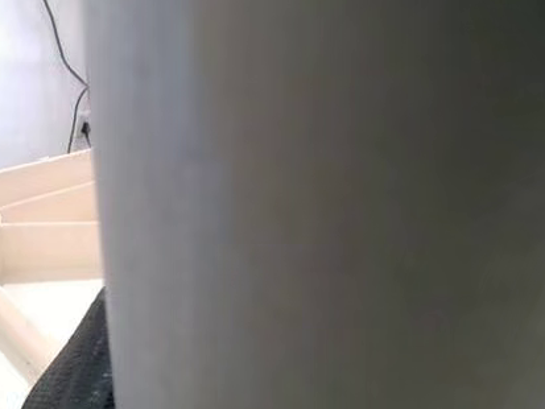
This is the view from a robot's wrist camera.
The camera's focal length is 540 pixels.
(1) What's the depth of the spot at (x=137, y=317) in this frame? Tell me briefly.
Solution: I'd say 2.3 inches.
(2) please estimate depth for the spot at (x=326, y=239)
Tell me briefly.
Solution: Looks like 2.1 inches.
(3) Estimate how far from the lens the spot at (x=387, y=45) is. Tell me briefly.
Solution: Looks like 1.9 inches.
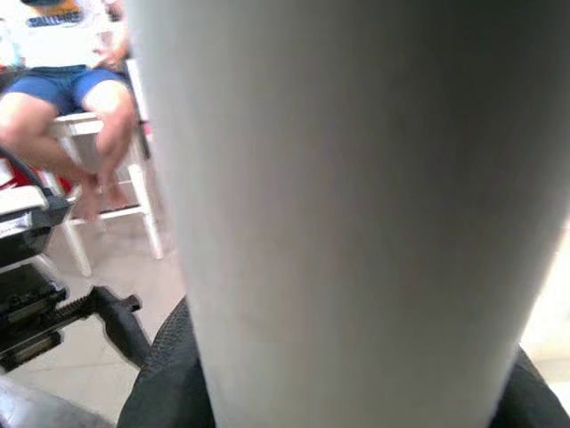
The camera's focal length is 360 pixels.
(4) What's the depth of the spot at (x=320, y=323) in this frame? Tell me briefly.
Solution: I'd say 2.2 inches.
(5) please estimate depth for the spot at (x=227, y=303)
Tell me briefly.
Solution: Looks like 2.3 inches.
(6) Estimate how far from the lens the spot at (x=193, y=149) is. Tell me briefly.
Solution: Looks like 1.9 inches.
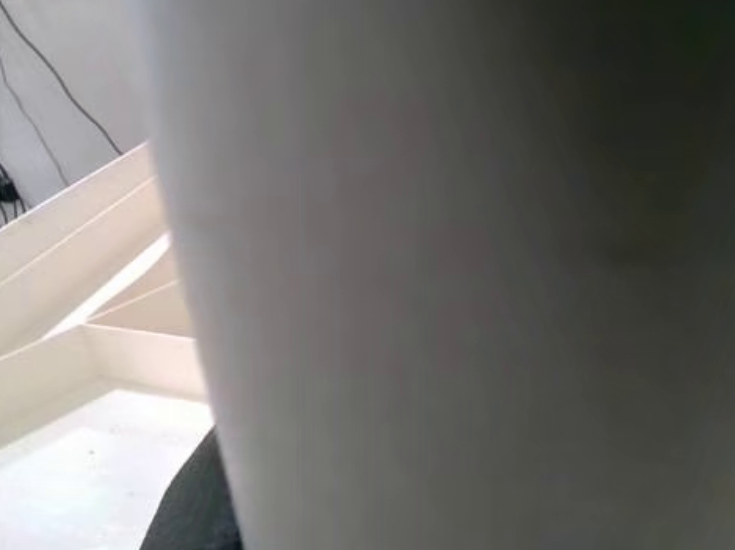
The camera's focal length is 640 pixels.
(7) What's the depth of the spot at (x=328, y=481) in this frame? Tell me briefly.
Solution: I'd say 2.4 inches.
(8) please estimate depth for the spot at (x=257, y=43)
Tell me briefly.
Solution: Looks like 1.8 inches.
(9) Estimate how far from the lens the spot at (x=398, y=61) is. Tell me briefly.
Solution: Looks like 1.8 inches.
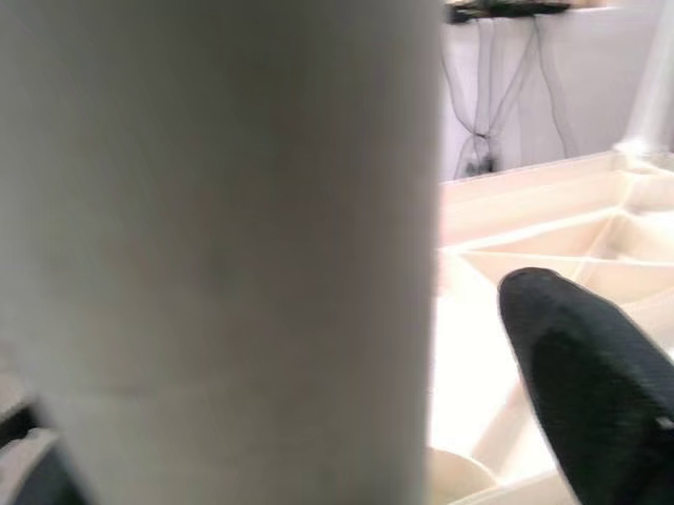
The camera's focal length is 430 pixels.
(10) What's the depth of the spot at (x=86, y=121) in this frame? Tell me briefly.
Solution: I'd say 2.4 inches.
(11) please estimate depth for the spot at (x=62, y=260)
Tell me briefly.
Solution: Looks like 2.6 inches.
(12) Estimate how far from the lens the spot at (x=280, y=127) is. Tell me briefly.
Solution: Looks like 2.5 inches.
